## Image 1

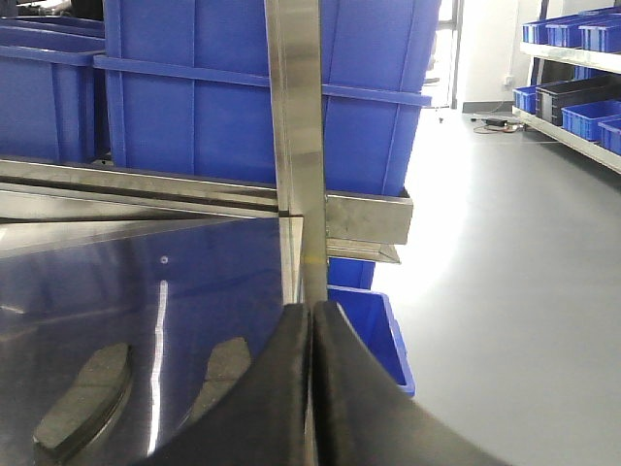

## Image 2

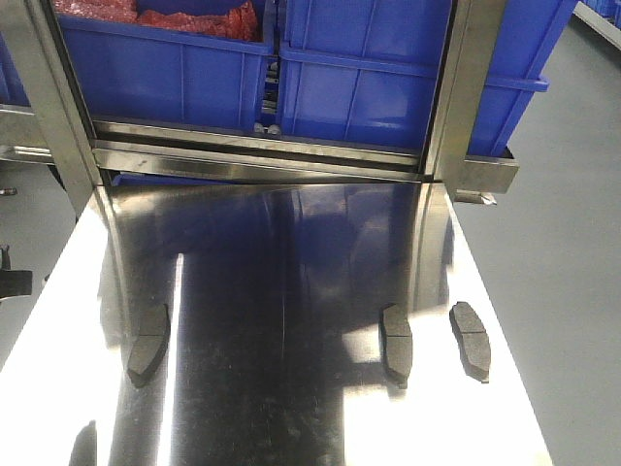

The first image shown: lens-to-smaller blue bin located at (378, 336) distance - 1.246 m.
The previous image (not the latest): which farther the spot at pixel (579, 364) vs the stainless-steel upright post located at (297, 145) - The spot at pixel (579, 364).
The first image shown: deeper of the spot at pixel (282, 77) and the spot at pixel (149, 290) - The spot at pixel (282, 77).
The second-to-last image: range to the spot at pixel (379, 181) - 0.771 m.
